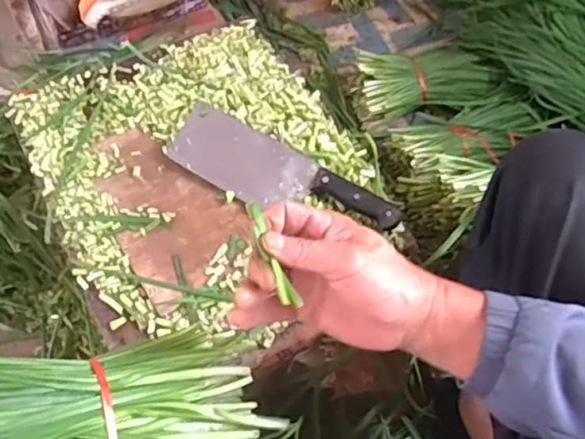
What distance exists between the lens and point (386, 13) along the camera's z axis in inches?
49.12

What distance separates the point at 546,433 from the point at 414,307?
0.386 ft

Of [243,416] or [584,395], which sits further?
[243,416]

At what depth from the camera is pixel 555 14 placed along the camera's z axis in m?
1.034

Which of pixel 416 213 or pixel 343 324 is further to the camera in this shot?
pixel 416 213

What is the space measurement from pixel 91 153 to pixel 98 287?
18.1 centimetres

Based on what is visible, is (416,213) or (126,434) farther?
(416,213)

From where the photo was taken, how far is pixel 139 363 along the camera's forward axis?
1.533 ft

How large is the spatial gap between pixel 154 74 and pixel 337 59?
1.512ft

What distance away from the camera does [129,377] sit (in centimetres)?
45.6

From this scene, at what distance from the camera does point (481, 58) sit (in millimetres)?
1112

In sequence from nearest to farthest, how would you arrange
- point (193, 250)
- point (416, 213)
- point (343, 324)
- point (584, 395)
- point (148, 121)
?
1. point (584, 395)
2. point (343, 324)
3. point (193, 250)
4. point (148, 121)
5. point (416, 213)

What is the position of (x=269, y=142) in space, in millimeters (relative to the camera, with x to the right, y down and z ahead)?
(-28, -92, 712)

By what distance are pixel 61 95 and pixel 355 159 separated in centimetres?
40.2

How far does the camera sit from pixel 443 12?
127.2 centimetres

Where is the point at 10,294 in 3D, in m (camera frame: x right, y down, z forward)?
(-0.433, 0.115, 0.909)

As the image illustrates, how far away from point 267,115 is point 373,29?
2.002 ft

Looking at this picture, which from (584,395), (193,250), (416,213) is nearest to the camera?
(584,395)

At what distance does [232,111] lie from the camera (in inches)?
28.96

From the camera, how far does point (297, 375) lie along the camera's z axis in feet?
2.323

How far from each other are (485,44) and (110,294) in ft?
2.745

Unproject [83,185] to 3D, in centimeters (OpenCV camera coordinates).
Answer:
(-25.3, -4.1, 71.4)

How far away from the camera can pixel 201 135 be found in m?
0.722
